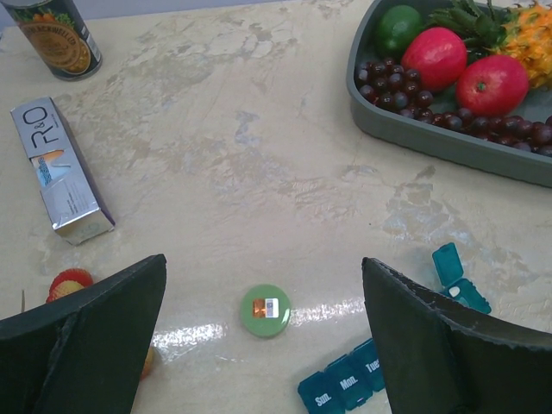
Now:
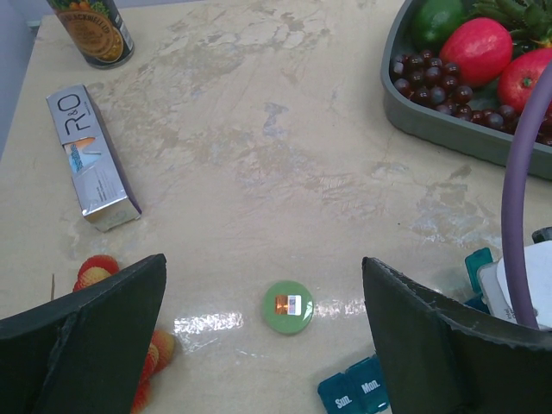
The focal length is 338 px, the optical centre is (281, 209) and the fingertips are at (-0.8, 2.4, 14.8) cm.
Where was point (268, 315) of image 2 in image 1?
[246, 319]
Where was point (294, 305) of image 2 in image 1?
[272, 308]
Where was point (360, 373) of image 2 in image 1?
[339, 370]
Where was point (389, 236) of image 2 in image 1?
[361, 236]
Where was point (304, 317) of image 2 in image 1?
[282, 320]
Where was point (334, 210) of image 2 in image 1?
[307, 213]
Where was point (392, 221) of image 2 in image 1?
[364, 221]
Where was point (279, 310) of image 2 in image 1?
[257, 314]
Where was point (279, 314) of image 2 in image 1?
[258, 318]
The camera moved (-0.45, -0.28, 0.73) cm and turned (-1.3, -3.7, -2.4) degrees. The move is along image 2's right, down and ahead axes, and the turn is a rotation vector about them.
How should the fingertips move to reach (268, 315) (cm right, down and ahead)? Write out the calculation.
In image 1: (246, 319)
Lens distortion: small
With the camera's turn undone = (246, 319) rotated by (1.3, 3.7, 2.4) degrees = (264, 309)
Shift in y = 309 - 315 = -6 px, too small to triangulate
Estimated depth ~ 31.6 cm
Right of the camera = (x - centre x) * depth / focal length = (268 - 281) * 31.6 / 338 = -1.2 cm
Down from the camera = (y - centre y) * depth / focal length = (315 - 209) * 31.6 / 338 = 9.9 cm
Offset = (right, down, depth) - fingertips = (-1.2, 9.9, 31.6) - (-0.8, 2.4, 14.8) = (-0.4, 7.5, 16.8) cm
If I closed now, would that point be between the fingertips? no
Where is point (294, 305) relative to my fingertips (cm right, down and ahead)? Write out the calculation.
In image 1: (272, 308)
Lens distortion: small
With the camera's turn undone = (272, 308) rotated by (1.3, 3.7, 2.4) degrees = (290, 300)
Shift in y = 300 - 305 = -5 px, too small to triangulate
Estimated depth ~ 31.7 cm
Right of the camera = (x - centre x) * depth / focal length = (294 - 281) * 31.7 / 338 = 1.2 cm
Down from the camera = (y - centre y) * depth / focal length = (305 - 209) * 31.7 / 338 = 9.0 cm
Offset = (right, down, depth) - fingertips = (1.2, 9.0, 31.7) - (-0.8, 2.4, 14.8) = (2.0, 6.6, 16.9) cm
If I closed now, would that point be between the fingertips? no
